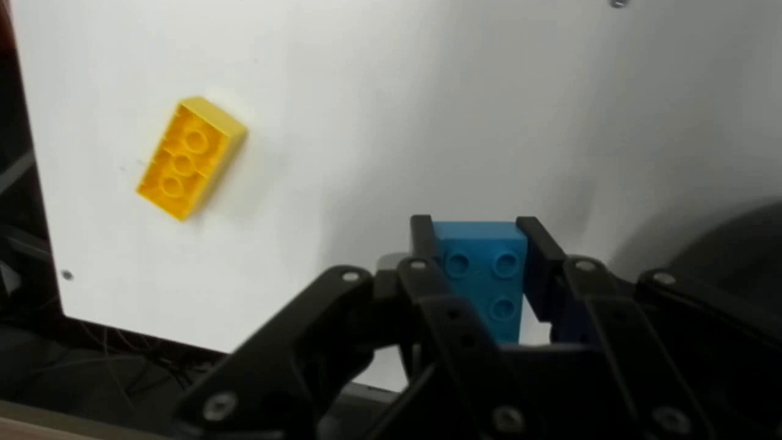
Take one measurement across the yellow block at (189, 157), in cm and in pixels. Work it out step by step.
Real span ≈ 6.6 cm
Endpoints: (159, 207), (220, 107)
Apparent span = sqrt((220 - 159)^2 + (207 - 107)^2) = 117 px
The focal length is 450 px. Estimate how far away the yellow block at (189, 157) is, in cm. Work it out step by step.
Depth = focal length * real span / apparent span = 450 * 6.6 / 117 = 25.4 cm
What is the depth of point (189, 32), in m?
0.234
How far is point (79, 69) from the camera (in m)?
0.252
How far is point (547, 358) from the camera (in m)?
0.093
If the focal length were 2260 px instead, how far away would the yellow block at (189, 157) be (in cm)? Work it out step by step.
Depth = focal length * real span / apparent span = 2260 * 6.6 / 117 = 127.5 cm
